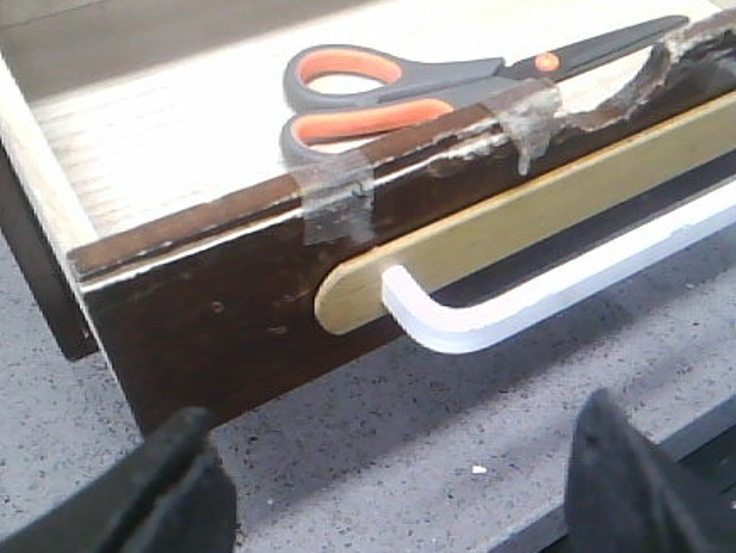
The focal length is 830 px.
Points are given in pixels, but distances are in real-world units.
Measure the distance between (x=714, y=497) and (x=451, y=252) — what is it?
15.4 cm

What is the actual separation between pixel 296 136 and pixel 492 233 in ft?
0.329

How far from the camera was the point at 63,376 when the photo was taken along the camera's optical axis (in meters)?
0.400

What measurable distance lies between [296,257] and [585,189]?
0.314 ft

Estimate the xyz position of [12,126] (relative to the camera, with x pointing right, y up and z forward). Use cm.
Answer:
(-10.2, 4.3, 24.7)

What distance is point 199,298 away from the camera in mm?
208

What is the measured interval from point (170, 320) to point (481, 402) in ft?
0.667

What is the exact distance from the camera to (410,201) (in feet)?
0.726

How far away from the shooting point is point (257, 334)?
8.96 inches

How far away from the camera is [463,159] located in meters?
0.220

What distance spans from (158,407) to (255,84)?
0.165m

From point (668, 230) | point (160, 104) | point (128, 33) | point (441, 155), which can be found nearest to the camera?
point (441, 155)

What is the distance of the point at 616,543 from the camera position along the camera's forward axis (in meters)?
0.099

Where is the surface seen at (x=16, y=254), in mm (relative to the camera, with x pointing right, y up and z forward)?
(-147, 9, 358)

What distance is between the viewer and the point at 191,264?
0.651 feet

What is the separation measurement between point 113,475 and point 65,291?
30.4 cm

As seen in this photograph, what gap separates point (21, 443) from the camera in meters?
0.377

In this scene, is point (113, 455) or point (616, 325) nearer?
point (113, 455)

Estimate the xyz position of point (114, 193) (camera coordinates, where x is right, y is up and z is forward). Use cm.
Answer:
(-9.1, 3.0, 30.4)

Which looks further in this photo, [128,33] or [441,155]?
[128,33]

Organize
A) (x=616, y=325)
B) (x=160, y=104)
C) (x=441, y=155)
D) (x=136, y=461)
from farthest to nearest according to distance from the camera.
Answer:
(x=616, y=325)
(x=160, y=104)
(x=441, y=155)
(x=136, y=461)

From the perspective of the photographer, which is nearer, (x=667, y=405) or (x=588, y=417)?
(x=588, y=417)

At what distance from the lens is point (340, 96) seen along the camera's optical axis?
0.329 metres
